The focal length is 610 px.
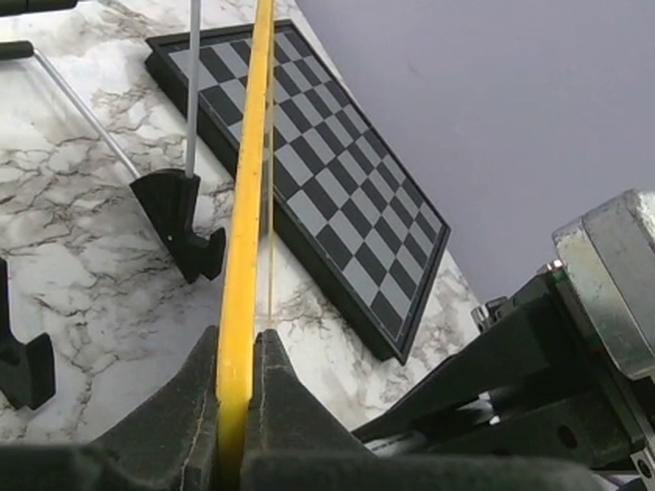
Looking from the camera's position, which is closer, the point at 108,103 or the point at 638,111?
the point at 108,103

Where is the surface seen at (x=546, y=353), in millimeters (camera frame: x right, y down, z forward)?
(69, 35, 200)

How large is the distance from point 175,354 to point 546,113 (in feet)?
1.939

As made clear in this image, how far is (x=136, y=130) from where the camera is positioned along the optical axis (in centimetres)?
41.0

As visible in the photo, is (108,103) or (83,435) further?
(108,103)

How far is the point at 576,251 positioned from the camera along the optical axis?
0.156 m

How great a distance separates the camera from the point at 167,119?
447mm

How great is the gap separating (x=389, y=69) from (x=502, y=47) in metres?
0.150

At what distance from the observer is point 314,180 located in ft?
1.757

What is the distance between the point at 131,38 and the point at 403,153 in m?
0.457

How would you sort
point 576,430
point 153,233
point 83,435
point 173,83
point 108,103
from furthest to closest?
point 173,83, point 108,103, point 153,233, point 83,435, point 576,430

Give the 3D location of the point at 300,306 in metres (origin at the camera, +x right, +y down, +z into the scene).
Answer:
(-0.021, 0.045, 0.451)

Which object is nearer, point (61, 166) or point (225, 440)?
point (225, 440)

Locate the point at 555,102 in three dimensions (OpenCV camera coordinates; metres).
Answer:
(0.268, -0.169, 0.753)

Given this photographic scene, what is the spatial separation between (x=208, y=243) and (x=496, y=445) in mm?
207

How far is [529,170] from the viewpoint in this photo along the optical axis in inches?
30.38

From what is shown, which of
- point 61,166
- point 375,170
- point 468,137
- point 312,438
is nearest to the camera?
point 312,438

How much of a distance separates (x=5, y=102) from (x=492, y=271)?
2.044ft

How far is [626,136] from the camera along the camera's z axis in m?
0.719

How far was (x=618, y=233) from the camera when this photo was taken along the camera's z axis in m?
0.149

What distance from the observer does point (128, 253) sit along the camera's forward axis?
340 mm

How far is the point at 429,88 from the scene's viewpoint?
0.825m

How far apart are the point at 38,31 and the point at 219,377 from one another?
1.198ft
